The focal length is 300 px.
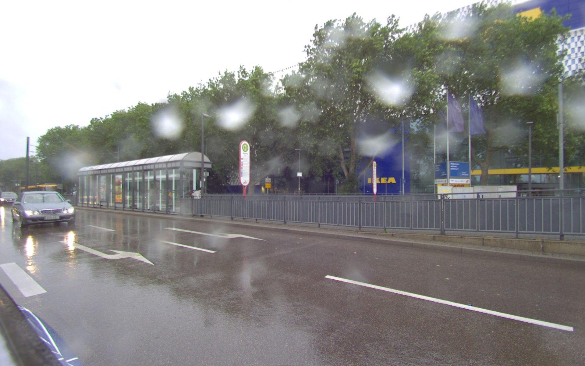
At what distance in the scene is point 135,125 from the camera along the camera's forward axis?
58740mm

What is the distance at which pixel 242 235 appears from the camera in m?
11.7

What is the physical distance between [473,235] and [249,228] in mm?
6683

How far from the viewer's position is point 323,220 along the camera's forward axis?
941 cm

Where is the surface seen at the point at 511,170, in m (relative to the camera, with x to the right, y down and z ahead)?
(33.38, -1.65, 45.46)

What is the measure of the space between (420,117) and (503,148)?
1636 cm

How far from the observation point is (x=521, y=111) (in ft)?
89.6

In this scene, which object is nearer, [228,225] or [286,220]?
[286,220]

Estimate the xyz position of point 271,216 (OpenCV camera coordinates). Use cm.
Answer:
(-59, 118, 1083)

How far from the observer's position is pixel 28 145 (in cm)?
4199

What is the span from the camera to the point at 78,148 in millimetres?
72775

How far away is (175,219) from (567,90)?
13.6 meters

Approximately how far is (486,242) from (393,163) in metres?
54.4

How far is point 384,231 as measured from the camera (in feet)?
26.6

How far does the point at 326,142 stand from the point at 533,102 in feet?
61.8

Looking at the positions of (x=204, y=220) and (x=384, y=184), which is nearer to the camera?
(x=204, y=220)

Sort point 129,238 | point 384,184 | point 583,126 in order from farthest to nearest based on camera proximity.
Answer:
point 384,184, point 583,126, point 129,238

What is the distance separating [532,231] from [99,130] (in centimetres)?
6852

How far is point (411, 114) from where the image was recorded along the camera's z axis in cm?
2927

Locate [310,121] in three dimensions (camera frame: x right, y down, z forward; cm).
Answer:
(234, -600, 3084)

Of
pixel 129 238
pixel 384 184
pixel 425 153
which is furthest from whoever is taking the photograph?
pixel 384 184

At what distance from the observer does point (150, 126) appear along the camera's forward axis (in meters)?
51.9

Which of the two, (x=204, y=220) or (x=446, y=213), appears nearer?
(x=446, y=213)
